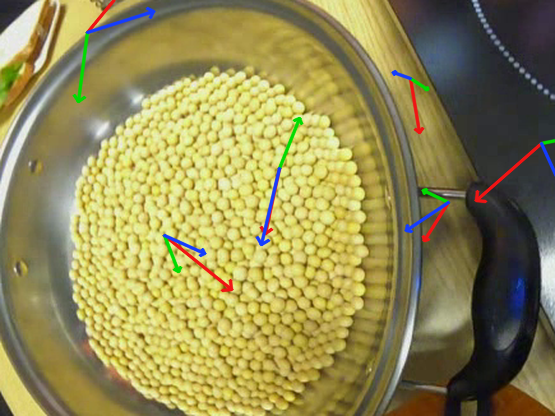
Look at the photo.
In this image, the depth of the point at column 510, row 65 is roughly 0.142 m.
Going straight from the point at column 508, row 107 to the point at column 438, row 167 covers 0.057 m.
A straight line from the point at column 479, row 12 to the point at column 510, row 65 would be 0.038 m long.
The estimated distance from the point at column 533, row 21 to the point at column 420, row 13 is 0.055 m.
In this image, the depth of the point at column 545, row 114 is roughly 0.132 m.
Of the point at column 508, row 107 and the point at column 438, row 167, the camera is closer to the point at column 508, row 107.
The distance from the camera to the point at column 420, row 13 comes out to 0.165 m.
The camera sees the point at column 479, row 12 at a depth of 0.153 m.
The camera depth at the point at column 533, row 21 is 0.140 m.
